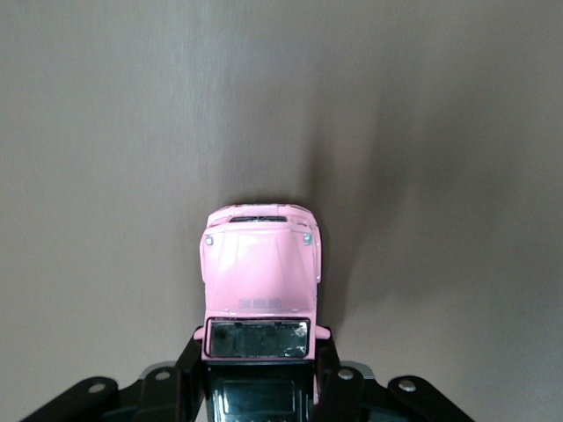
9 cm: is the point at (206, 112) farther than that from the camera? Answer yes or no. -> yes
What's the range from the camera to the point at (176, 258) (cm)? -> around 17.2 cm
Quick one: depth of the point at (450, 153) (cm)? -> around 15.3 cm
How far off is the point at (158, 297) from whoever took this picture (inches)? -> around 7.0 in
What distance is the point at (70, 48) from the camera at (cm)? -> around 14.4 cm
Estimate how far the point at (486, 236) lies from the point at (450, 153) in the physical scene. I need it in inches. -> around 1.8 in
